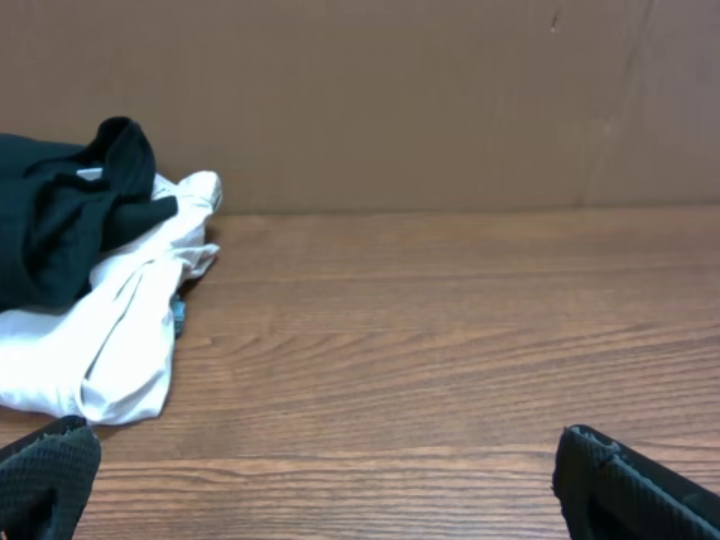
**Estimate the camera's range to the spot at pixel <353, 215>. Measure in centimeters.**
Around 62.0 centimeters

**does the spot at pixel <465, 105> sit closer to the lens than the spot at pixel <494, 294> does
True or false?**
False

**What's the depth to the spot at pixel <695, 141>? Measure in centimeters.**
Around 62.0 centimeters

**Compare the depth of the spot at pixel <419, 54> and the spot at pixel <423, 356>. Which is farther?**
The spot at pixel <419, 54>

